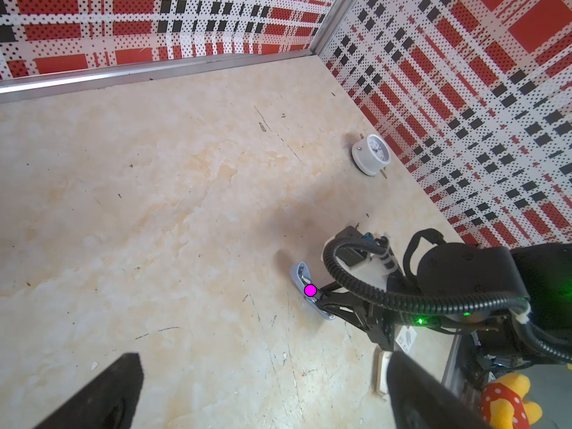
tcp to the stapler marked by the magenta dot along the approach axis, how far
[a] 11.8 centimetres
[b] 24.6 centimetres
b
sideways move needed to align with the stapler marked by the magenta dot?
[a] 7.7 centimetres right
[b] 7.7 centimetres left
a
